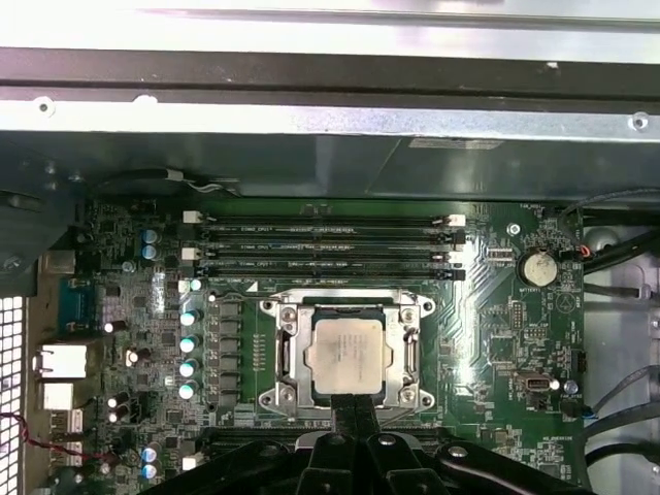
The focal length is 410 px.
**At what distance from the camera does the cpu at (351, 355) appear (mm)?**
It's 232 millimeters away.

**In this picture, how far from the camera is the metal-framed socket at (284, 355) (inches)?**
Roughly 9.3 inches from the viewpoint.

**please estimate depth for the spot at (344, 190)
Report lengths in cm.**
Around 21.6 centimeters.

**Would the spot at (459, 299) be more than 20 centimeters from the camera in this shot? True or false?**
true

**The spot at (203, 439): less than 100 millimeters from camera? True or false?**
false

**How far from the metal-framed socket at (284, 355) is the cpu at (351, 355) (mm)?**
It comes to 38 millimeters.

